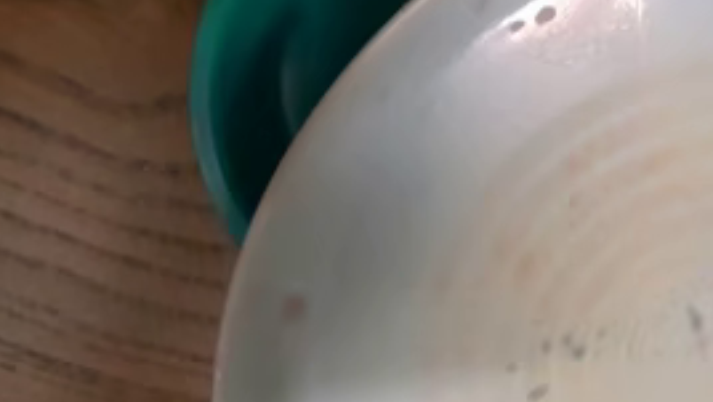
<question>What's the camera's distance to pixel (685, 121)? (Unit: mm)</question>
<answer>151 mm from the camera.</answer>
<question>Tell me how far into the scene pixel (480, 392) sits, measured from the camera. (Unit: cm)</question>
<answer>16.6 cm.</answer>
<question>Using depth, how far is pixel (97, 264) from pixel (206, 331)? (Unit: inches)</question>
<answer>They're about 1.0 in apart.</answer>
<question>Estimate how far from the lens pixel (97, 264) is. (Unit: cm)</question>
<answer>Maybe 17.1 cm.</answer>
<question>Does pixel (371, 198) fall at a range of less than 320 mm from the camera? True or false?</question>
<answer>true</answer>
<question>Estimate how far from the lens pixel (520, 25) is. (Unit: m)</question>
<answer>Roughly 0.139 m.</answer>
